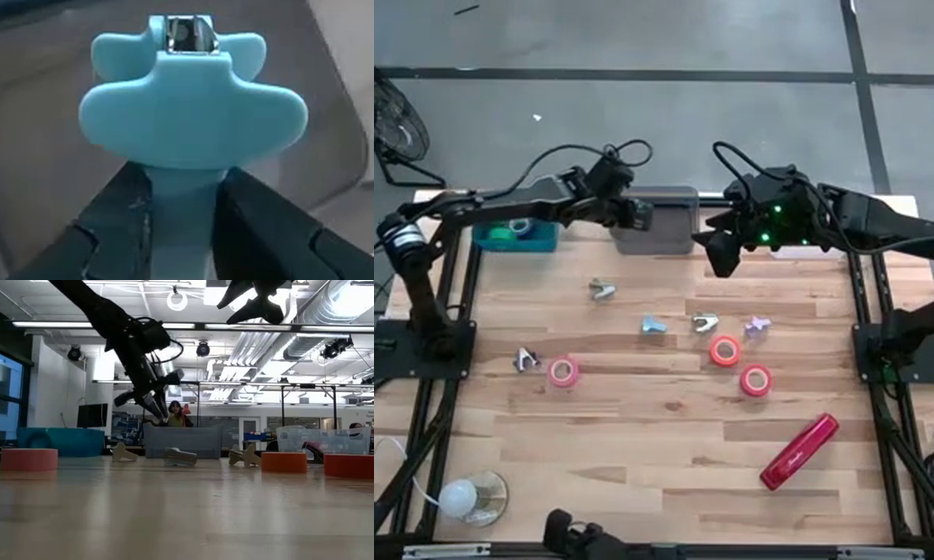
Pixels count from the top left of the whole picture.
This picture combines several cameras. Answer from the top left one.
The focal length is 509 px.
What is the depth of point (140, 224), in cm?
7.5
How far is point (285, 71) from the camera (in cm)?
24.0
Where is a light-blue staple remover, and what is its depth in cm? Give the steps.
Position in the image: (193, 107)
Endpoints: (137, 163), (291, 90)
Span in pixels = √((291 - 137)² + (163 - 90)²) = 170 px
True span ≈ 2.9 cm
Distance from the camera = focal length · true span / span in pixels = 509 · 2.9 / 170 = 8.7 cm
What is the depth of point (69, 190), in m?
0.201
